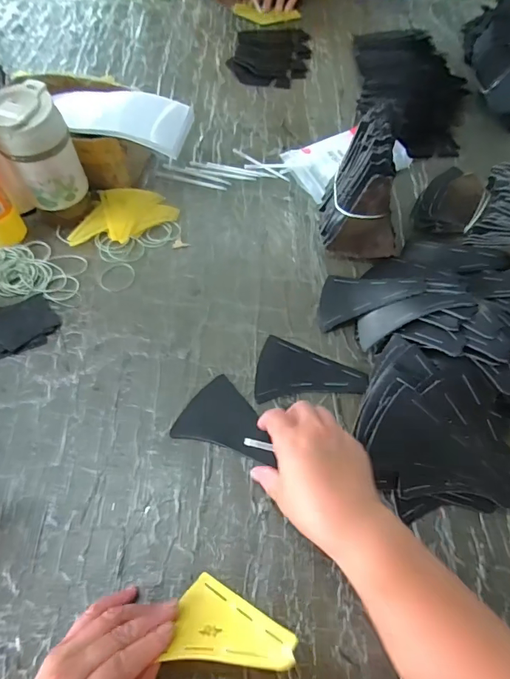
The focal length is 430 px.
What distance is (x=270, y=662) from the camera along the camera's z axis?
0.880ft

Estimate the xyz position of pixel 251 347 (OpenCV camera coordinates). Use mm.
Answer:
(-5, 10, 498)

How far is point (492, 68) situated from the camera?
68.5cm

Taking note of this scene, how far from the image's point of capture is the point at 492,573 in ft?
1.227

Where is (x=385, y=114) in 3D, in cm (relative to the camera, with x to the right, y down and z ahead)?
(15.4, -26.5, 50.7)

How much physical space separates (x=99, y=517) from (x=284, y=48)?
2.820 ft

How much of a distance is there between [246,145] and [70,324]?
15.80 inches

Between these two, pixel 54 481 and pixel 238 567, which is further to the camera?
pixel 54 481

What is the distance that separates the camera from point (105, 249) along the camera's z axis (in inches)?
22.40

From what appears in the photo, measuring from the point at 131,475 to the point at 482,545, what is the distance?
331 mm

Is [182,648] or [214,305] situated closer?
[182,648]

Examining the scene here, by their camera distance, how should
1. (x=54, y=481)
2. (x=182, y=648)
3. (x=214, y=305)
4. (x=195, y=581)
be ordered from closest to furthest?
1. (x=182, y=648)
2. (x=195, y=581)
3. (x=54, y=481)
4. (x=214, y=305)

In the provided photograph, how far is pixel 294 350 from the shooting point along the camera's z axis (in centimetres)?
49.2

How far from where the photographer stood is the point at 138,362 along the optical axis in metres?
0.486

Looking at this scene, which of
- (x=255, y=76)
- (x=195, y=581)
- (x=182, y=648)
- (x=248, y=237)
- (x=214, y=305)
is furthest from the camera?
(x=255, y=76)

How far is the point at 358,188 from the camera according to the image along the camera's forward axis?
0.489 m

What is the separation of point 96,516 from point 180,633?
5.19 inches

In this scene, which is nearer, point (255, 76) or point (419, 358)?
point (419, 358)

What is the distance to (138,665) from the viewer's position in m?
0.294

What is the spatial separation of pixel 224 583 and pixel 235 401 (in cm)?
17.1

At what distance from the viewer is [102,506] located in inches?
15.88

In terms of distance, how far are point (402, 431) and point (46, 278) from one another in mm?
452

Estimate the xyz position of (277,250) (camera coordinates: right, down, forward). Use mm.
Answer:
(30, -121, 578)
